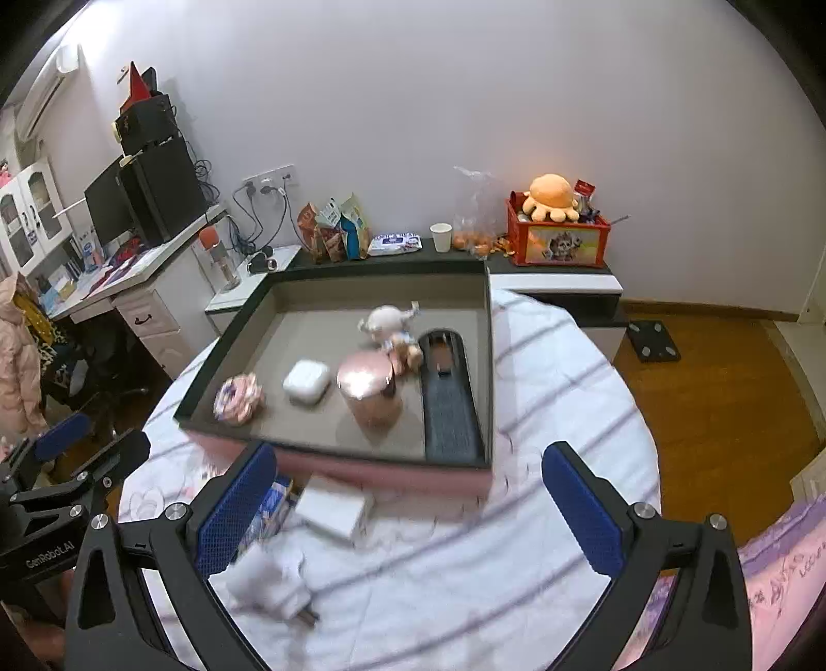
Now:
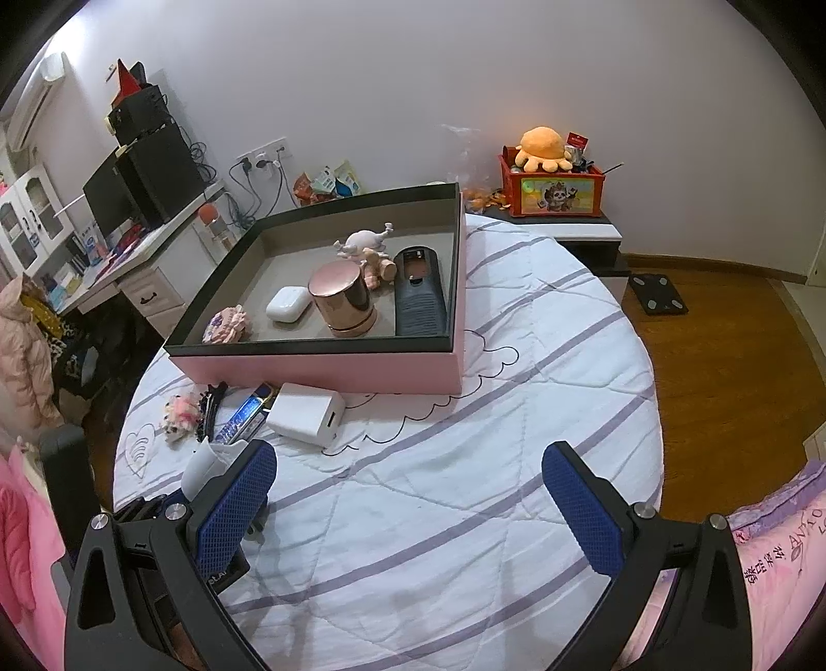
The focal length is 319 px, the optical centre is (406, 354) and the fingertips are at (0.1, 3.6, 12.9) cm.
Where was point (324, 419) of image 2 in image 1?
[356, 520]
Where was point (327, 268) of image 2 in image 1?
[354, 362]
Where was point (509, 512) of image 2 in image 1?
[529, 602]
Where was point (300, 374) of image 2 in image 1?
[326, 470]
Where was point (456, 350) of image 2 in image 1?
[489, 466]
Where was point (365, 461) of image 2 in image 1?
[398, 559]
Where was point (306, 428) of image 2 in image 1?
[337, 528]
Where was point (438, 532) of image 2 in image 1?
[467, 620]
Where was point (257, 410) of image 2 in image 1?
[282, 500]
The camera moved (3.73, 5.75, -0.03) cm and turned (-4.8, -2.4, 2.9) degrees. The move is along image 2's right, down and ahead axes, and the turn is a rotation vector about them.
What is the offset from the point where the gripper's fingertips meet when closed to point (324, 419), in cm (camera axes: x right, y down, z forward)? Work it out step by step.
Match in image 1: (356, 520)
Lens distortion: too large to triangulate
Estimated depth: about 21.5 cm
Right of the camera: about -5.8 cm
Down from the camera: about 4.6 cm
From the fingertips = (right, down, depth) - fingertips = (-5.8, 4.6, 21.5) - (0.1, 3.6, 12.9) = (-5.9, 1.0, 8.6) cm
Between the fingers? no
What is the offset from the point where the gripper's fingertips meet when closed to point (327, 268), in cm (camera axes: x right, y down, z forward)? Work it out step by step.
Match in image 1: (354, 362)
Lens distortion: small
With the camera's turn undone = (354, 362) rotated by (4.8, 2.4, -2.9) degrees = (367, 338)
Disparity in y = 338 - 268 = 70 px
Pixels from centre = 338 - 354 = -16 px
Depth = (focal length * move down - pixels from centre * move ahead) / disparity = (319 * 5.75 - (-16) * (-0.03)) / 70 = (1834.25 - 0.48) / 70 = 1833.77 / 70 = 26.2 cm
Right of the camera: about -6.8 cm
Down from the camera: about -7.3 cm
From the fingertips = (right, down, depth) - fingertips = (-6.8, -7.3, 26.2) - (0.1, 3.6, 12.9) = (-6.9, -10.9, 13.3) cm
Between the fingers? no
